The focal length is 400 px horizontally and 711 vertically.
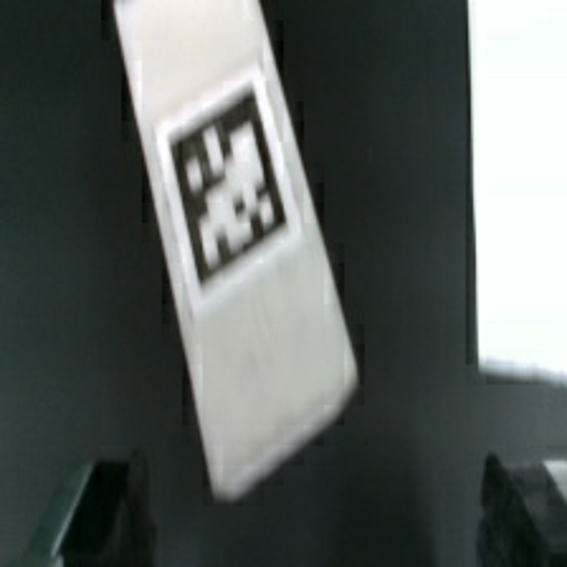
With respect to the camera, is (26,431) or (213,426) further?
(26,431)

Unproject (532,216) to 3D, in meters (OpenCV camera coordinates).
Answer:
(0.070, -0.010, 0.115)

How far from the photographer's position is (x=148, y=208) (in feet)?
0.373

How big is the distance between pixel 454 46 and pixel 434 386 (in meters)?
0.060

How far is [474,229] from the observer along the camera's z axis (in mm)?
114

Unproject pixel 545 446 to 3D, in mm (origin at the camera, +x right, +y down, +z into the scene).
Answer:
(67, 25, 105)

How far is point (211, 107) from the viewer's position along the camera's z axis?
88 millimetres

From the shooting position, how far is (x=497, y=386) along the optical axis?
107 mm

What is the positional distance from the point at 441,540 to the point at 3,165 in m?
0.133

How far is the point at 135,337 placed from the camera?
108 mm

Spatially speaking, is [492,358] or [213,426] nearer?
[213,426]

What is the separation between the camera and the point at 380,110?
0.120 meters

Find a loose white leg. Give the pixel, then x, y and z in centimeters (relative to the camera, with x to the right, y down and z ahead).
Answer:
(241, 241), at (-0.9, -0.4, 8.2)

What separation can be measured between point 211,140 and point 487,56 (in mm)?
89

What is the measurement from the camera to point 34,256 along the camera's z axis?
11.0cm

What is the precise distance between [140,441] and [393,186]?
0.080 m

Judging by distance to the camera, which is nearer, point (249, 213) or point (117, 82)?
point (249, 213)

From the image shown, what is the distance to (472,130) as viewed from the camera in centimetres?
12.0
